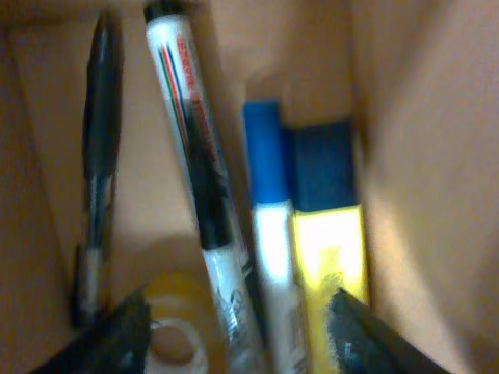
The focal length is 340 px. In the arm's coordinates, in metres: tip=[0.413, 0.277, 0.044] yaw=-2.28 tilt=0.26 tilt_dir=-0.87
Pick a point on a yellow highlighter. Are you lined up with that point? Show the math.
Yellow highlighter: at (331, 254)
Going straight down, the gripper lands at: (239, 259)
Error right in the image ≈ 0.036 m
Error up in the image ≈ 0.003 m
Image right, in the arm's axes = (cos(yaw), sin(yaw)) = (cos(-2.28), sin(-2.28)) = (-0.651, -0.759)
Image up, in the arm's axes = (-sin(yaw), cos(yaw)) = (0.759, -0.651)
Move = error right · image right + error up · image up = 0.036 · (-0.651, -0.759) + 0.003 · (0.759, -0.651) = (-0.021, -0.029) m
New position = tip + move = (0.413, 0.277) + (-0.021, -0.029) = (0.392, 0.248) m
Length of the move = √((-0.021)² + (-0.029)²) = 0.036 m
Lined up (within 0.02 m)? 0.036 ≥ 0.02, so no
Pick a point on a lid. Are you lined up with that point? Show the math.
Lid: at (263, 129)
Going straight down, the gripper lands at: (239, 259)
Error right in the image ≈ 0.009 m
Error up in the image ≈ 0.050 m
Image right, in the arm's axes = (cos(yaw), sin(yaw)) = (cos(-2.28), sin(-2.28)) = (-0.651, -0.759)
Image up, in the arm's axes = (-sin(yaw), cos(yaw)) = (0.759, -0.651)
Move = error right · image right + error up · image up = 0.009 · (-0.651, -0.759) + 0.050 · (0.759, -0.651) = (0.032, -0.039) m
New position = tip + move = (0.413, 0.277) + (0.032, -0.039) = (0.445, 0.238) m
Length of the move = √(0.032² + (-0.039)²) = 0.050 m
Lined up (within 0.02 m)? 0.050 ≥ 0.02, so no
